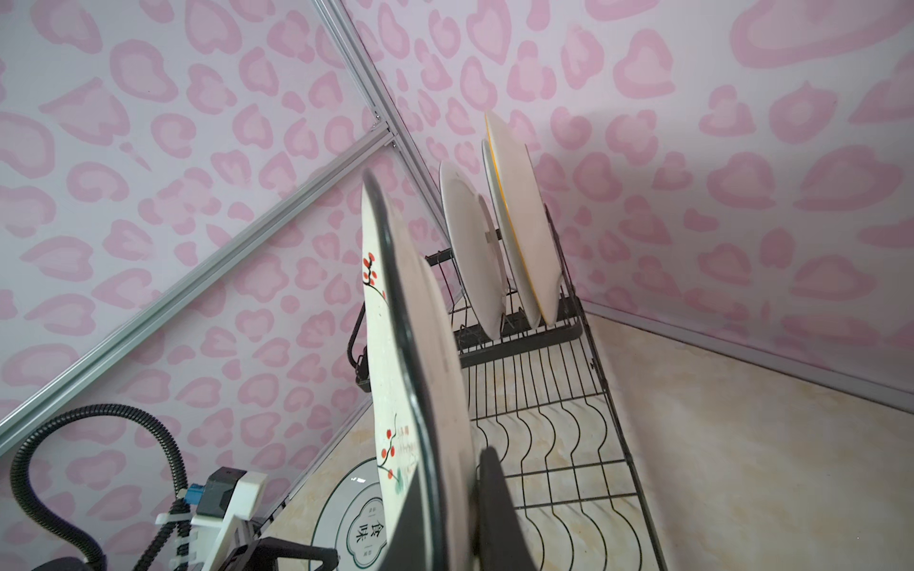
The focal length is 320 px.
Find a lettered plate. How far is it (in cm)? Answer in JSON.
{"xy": [475, 248], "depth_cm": 29.5}
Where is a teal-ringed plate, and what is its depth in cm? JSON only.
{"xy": [365, 528], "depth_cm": 51.5}
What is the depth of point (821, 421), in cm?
36.0
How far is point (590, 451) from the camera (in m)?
0.427
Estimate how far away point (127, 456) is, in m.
0.536
